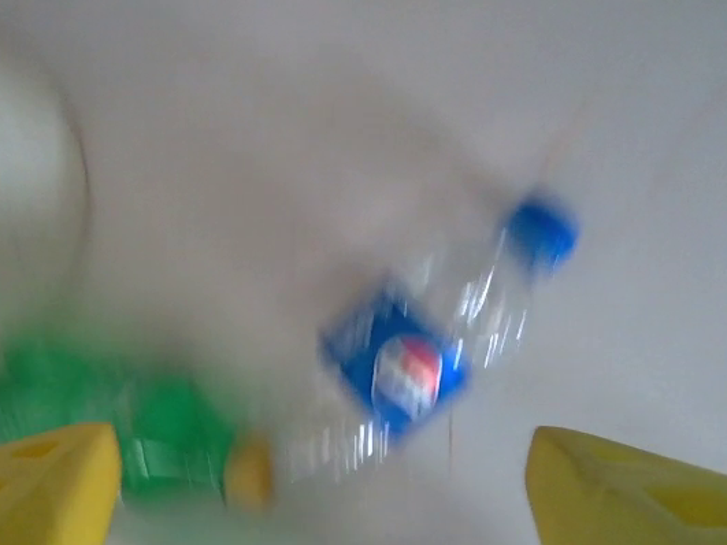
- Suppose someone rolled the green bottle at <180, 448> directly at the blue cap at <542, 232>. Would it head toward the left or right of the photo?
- right
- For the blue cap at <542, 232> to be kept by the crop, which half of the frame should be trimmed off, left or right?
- left
